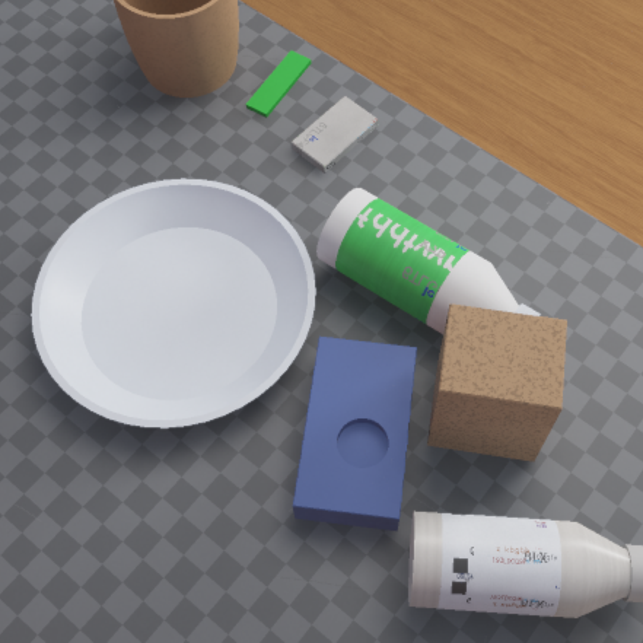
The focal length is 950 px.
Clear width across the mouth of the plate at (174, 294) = 170 mm
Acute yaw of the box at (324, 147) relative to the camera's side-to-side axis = 47°
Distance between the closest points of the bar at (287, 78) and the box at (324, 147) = 33 mm
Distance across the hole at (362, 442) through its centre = 30 mm
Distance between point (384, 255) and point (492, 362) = 112 mm
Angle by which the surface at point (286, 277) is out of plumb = 47°
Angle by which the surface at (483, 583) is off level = 38°
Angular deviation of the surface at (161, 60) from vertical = 4°
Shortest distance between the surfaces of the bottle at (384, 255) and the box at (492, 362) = 4 mm
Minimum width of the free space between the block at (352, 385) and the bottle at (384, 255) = 19 mm
